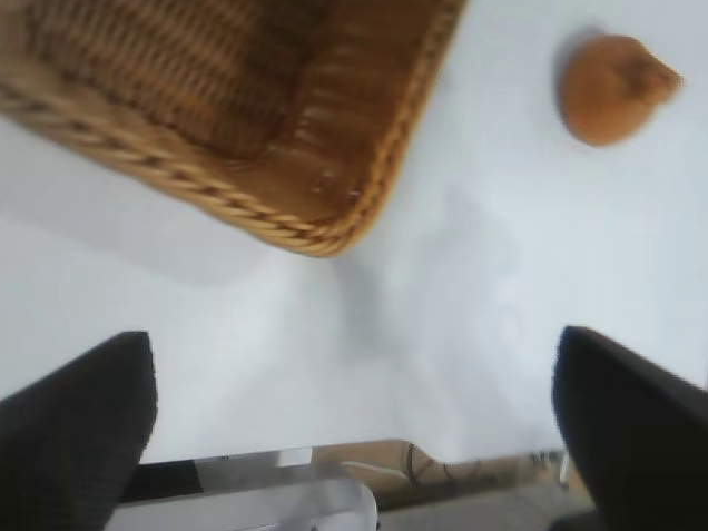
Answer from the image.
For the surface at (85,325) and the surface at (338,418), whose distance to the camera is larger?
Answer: the surface at (338,418)
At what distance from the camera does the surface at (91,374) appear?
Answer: about 0.099 m
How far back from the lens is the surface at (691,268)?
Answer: about 0.589 m
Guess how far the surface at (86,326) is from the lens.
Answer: about 0.293 m
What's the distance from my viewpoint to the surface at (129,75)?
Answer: about 0.262 m
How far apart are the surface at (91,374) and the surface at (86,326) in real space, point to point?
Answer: about 0.215 m
